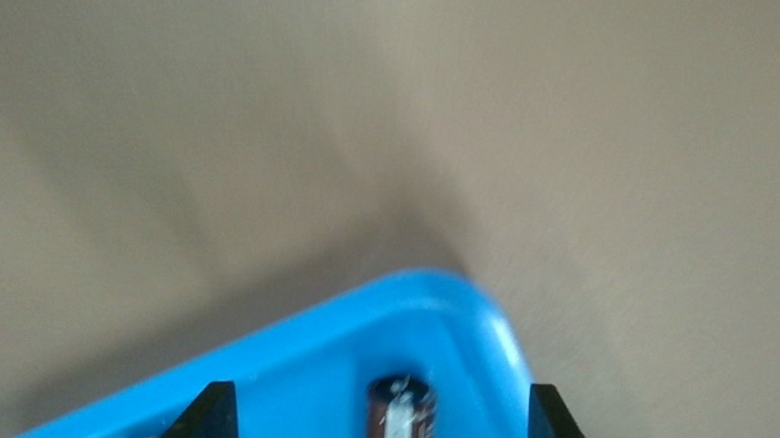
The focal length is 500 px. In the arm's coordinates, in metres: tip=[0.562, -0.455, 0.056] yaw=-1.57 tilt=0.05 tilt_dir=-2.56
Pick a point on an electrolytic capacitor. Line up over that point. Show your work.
Electrolytic capacitor: pixel (400, 400)
Where the gripper would land: (387, 348)
Gap right in the picture ~ 0.006 m
Gap up in the picture ~ -0.017 m
Picture right, in the arm's axes = (cos(yaw), sin(yaw)) = (cos(-1.57), sin(-1.57)) = (0.001, -1.000)
Picture up, in the arm's axes = (-sin(yaw), cos(yaw)) = (1.000, 0.001)
Move = gap right * picture right + gap up * picture up = 0.006 * (0.001, -1.000) + (-0.017) * (1.000, 0.001) = (-0.017, -0.006) m
New position = tip + move = (0.562, -0.455) + (-0.017, -0.006) = (0.545, -0.461) m
Length of the move = sqrt((-0.017)**2 + (-0.006)**2) = 0.018 m
Lined up before the move (within 0.02 m)? 0.018 < 0.02, so yes
